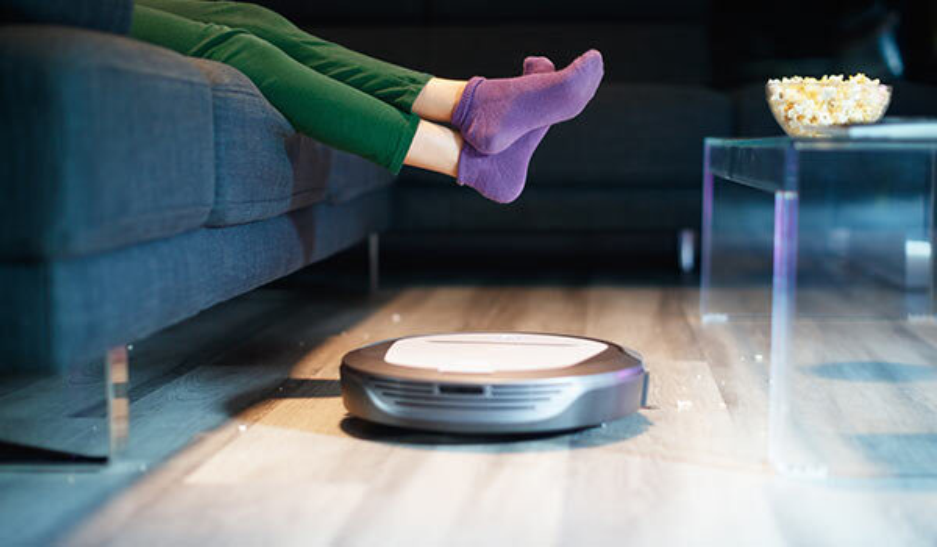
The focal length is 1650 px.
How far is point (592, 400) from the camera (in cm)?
208.8
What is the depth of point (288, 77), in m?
2.276
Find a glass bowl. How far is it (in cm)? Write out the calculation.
Position in the image: (828, 127)
Edge pixels: (776, 121), (887, 108)
Span in the image = √((887 - 776)² + (121 - 108)²) = 112 px
Physical span ≈ 16.2 cm
Distance from the camera = focal length · physical span / span in the image = 1650 · 16.2 / 112 = 238.7 cm
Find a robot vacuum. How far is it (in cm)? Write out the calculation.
Position in the image: (494, 383)
Edge pixels: (344, 383), (647, 383)
Span in the image = 647 - 344 = 303 px
Physical span ≈ 38.6 cm
Distance from the camera = focal length · physical span / span in the image = 1650 · 38.6 / 303 = 210.2 cm
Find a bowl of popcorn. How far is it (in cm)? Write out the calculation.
Position in the image: (826, 103)
Edge pixels: (769, 105), (890, 99)
Span in the image = √((890 - 769)² + (105 - 99)²) = 121 px
Physical span ≈ 17.7 cm
Distance from the camera = focal length · physical span / span in the image = 1650 · 17.7 / 121 = 241.4 cm
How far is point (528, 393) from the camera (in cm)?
205.3
